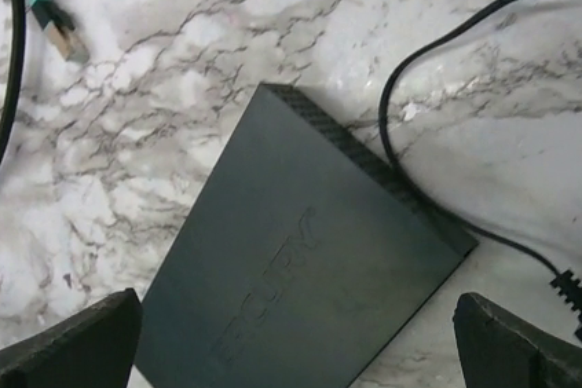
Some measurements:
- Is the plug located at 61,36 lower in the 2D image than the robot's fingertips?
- No.
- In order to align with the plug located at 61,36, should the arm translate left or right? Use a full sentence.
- To line up with the plug located at 61,36, the gripper must shift left.
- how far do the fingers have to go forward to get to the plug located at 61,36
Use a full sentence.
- The forward distance from the fingertips along the gripper's axis to the plug located at 61,36 is 17.3 cm.
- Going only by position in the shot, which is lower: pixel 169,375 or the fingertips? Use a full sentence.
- In the shot, pixel 169,375 appears lower than the fingertips.
